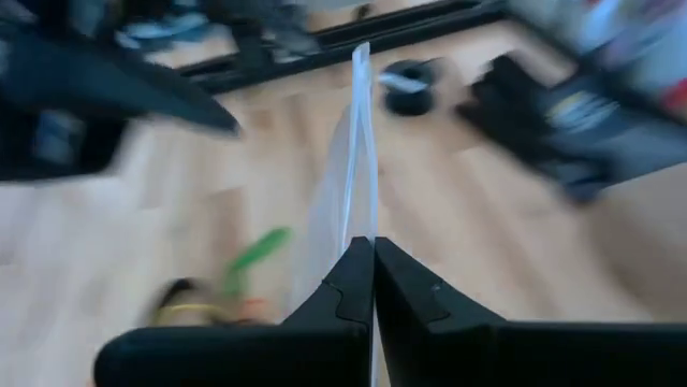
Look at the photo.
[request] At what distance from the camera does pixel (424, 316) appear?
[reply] approx. 6.1 cm
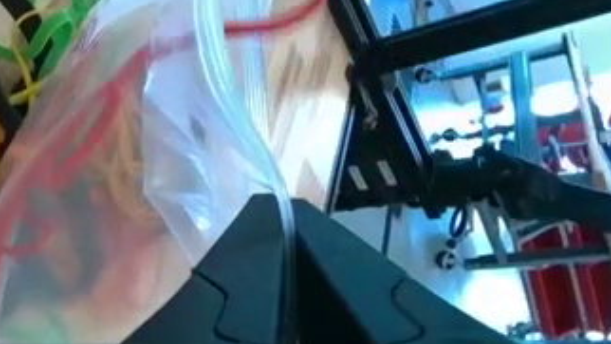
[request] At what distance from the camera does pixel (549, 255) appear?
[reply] approx. 383.9 cm
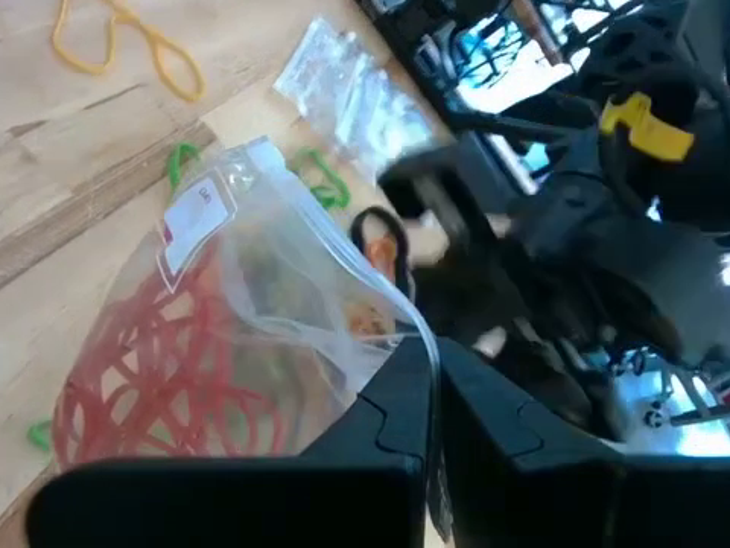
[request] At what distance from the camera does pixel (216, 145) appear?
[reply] approx. 36.6 cm
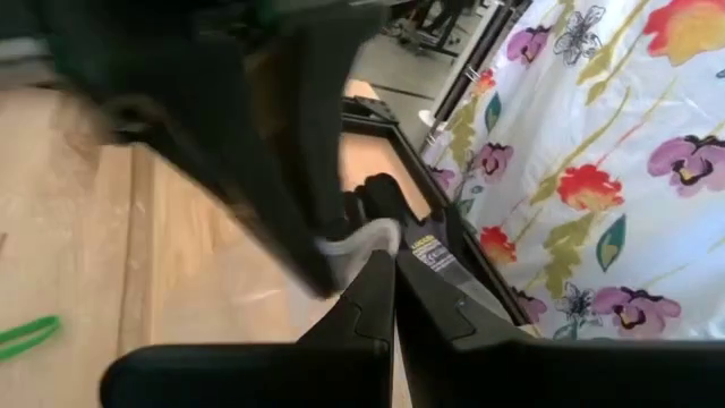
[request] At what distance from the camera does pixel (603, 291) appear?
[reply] approx. 101.6 cm
